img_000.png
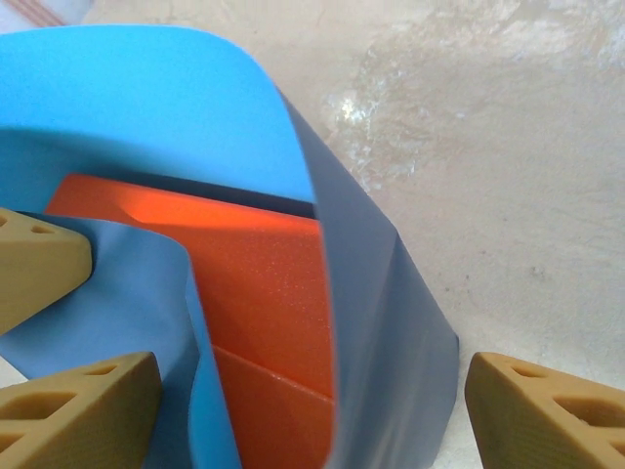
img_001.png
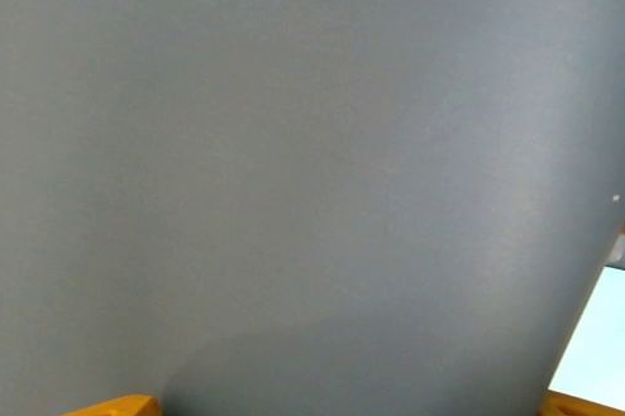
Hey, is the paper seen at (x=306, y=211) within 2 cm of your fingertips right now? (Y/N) N
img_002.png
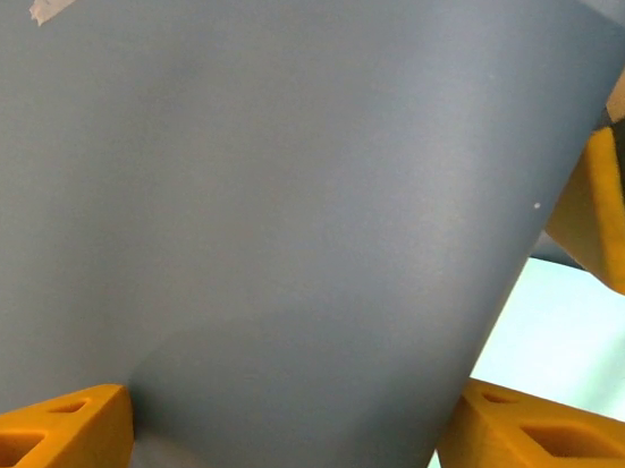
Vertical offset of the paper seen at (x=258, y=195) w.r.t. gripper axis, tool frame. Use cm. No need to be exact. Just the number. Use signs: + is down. -4
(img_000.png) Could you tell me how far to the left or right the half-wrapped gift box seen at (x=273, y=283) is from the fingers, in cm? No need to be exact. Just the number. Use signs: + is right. -1
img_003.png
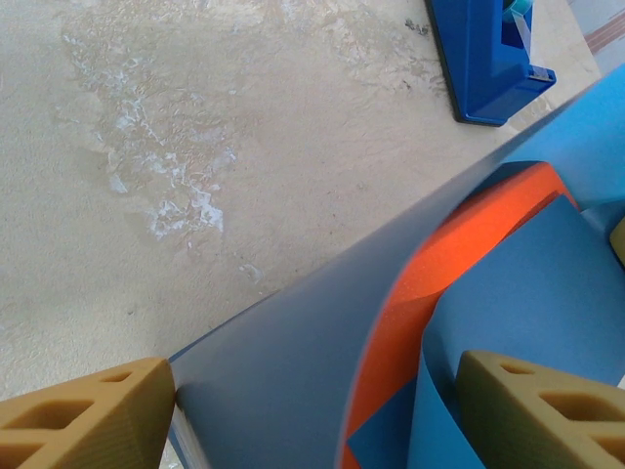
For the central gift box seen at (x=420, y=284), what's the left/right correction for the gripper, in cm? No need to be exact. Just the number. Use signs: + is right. 3
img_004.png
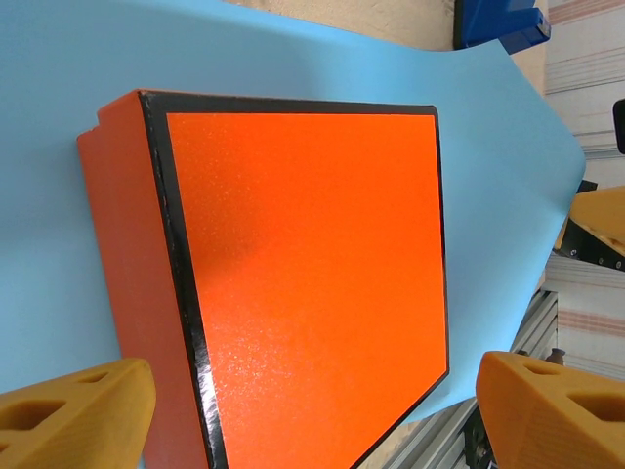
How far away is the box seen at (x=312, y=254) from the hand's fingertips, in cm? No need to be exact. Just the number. 5
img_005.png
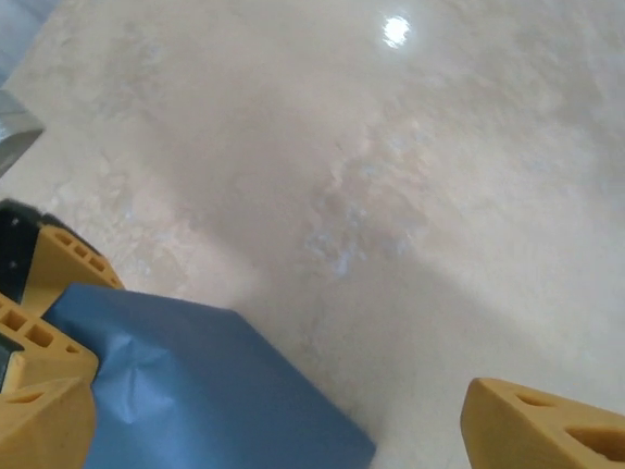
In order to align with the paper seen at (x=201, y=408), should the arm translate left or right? left
